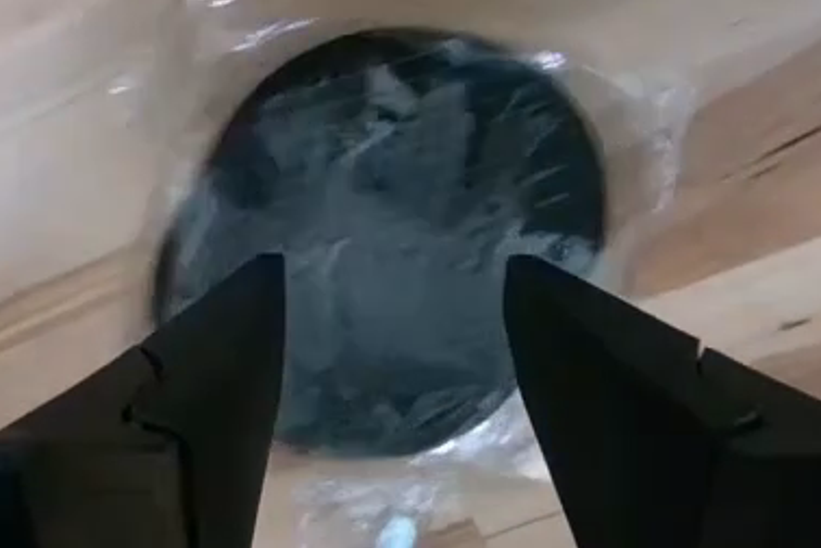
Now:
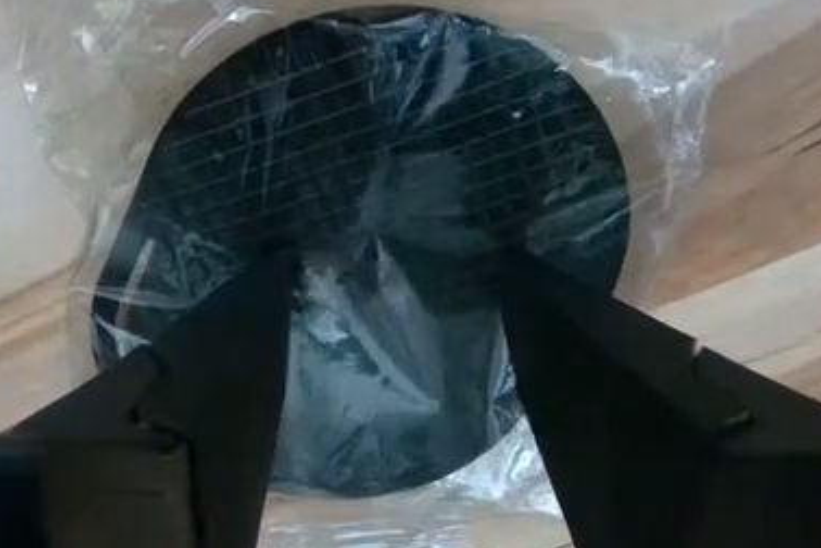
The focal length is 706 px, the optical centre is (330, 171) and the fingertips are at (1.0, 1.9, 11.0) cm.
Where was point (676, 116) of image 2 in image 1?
[654, 141]
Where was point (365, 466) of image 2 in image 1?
[368, 431]
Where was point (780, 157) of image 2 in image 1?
[734, 182]
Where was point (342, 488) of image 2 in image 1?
[345, 452]
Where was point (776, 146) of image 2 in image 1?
[731, 172]
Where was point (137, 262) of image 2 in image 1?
[190, 238]
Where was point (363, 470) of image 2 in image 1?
[366, 435]
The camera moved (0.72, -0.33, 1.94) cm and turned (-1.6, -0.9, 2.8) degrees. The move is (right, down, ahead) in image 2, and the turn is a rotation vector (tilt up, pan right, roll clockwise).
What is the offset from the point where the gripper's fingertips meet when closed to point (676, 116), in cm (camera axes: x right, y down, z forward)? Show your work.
Match in image 1: (654, 141)
Lens distortion: small
Without the rotation = (654, 141) rotated by (1.6, 0.9, -2.8) degrees = (666, 105)
Shift in y = 105 − 116 = -11 px
Pixels from centre = 105 − 171 = -66 px
Depth = (focal length × move down − pixels from centre × move ahead) ÷ shift = (706 × (-0.33) − (-66) × 1.94) ÷ (-11) = (-232.98 − (-128.04)) ÷ (-11) = -104.94 ÷ (-11) = 9.5 cm
Right of the camera = (x − centre x) × depth ÷ focal length = (676 − 330) × 9.5 ÷ 706 = 4.7 cm
Down from the camera = (y − centre y) × depth ÷ focal length = (116 − 171) × 9.5 ÷ 706 = -0.7 cm
Offset = (right, down, depth) − fingertips = (4.7, -0.7, 9.5) − (1.0, 1.9, 11.0) = (3.7, -2.6, -1.5) cm
Between the fingers? no
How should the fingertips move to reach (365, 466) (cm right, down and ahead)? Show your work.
Match in image 1: (368, 431)
Lens distortion: small
Without the rotation = (368, 431) rotated by (1.6, 0.9, -2.8) degrees = (391, 407)
Shift in y = 407 − 466 = -59 px
Pixels from centre = 407 − 171 = 236 px
Depth = (focal length × move down − pixels from centre × move ahead) ÷ shift = (706 × (-0.33) − 236 × 1.94) ÷ (-59) = (-232.98 − 457.84) ÷ (-59) = -690.82 ÷ (-59) = 11.7 cm
Right of the camera = (x − centre x) × depth ÷ focal length = (365 − 330) × 11.7 ÷ 706 = 0.6 cm
Down from the camera = (y − centre y) × depth ÷ focal length = (466 − 171) × 11.7 ÷ 706 = 4.9 cm
Offset = (right, down, depth) − fingertips = (0.6, 4.9, 11.7) − (1.0, 1.9, 11.0) = (-0.4, 3.0, 0.7) cm
Between the fingers? no
